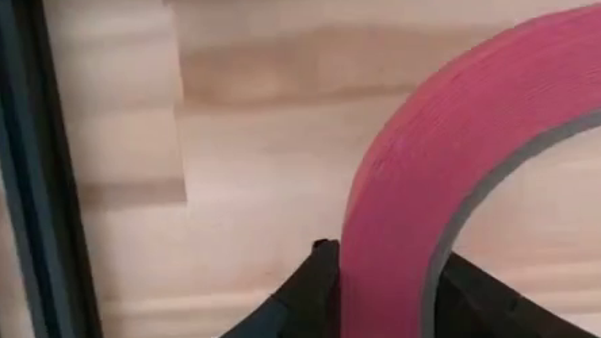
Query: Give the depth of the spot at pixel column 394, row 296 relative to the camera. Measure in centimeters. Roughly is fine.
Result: About 9 cm
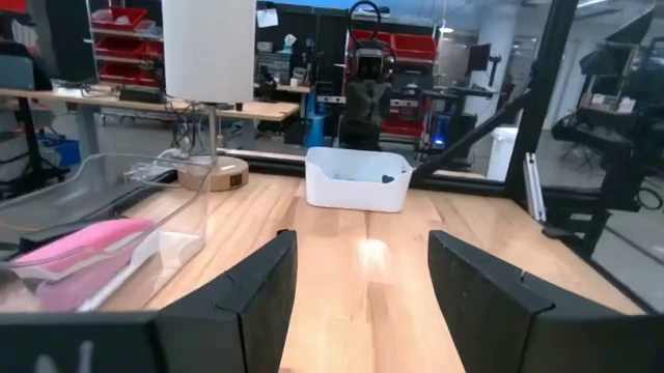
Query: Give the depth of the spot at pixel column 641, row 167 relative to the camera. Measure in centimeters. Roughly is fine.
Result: About 71 cm
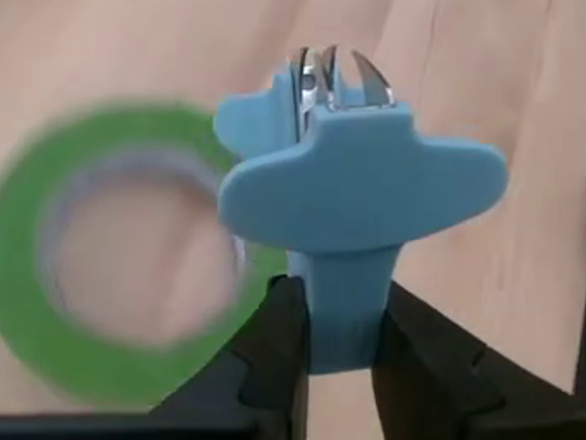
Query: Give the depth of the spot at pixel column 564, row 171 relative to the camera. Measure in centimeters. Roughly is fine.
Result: About 32 cm
